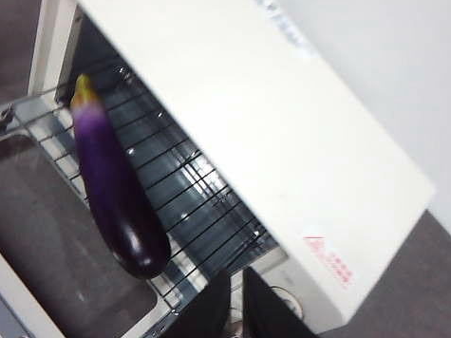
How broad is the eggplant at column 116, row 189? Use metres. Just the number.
0.044
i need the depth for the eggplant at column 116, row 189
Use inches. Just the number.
14.1
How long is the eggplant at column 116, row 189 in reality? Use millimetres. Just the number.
171
